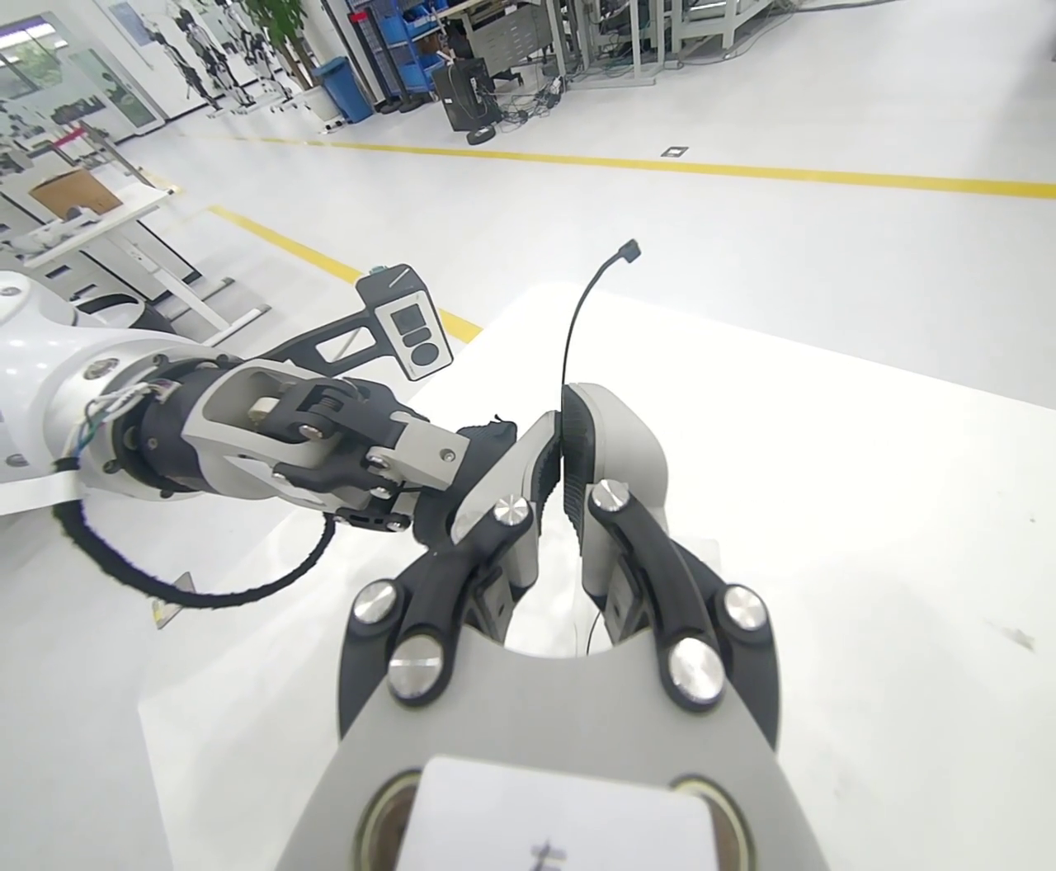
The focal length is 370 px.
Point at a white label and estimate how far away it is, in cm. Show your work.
Pixel: (478, 815)
Opposite edges: (412, 813), (708, 813)
Size in the image = 708 - 412 = 296 px
Physical size ≈ 3.5 cm
Depth = focal length × physical size / size in the image = 370 × 3.5 / 296 = 4.4 cm
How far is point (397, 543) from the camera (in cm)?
34.1
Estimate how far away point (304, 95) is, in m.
4.288
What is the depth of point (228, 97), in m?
5.444
